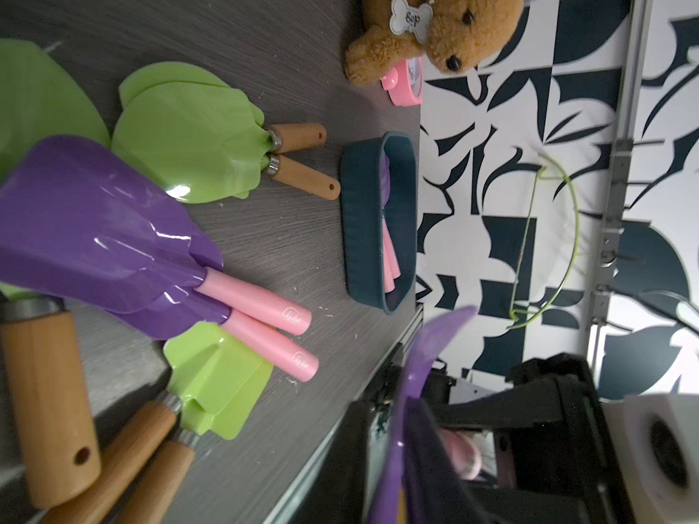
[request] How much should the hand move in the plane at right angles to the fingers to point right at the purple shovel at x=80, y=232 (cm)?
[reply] 13.7 cm to the left / 3.5 cm up
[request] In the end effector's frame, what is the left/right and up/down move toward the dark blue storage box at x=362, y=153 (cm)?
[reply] 2.1 cm to the left / 2.6 cm up
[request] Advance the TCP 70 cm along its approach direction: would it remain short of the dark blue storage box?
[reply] no
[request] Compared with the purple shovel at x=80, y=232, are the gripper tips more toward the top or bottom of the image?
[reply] bottom
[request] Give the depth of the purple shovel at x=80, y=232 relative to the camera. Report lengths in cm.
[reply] about 13.3 cm
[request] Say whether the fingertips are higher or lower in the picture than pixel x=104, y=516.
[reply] higher
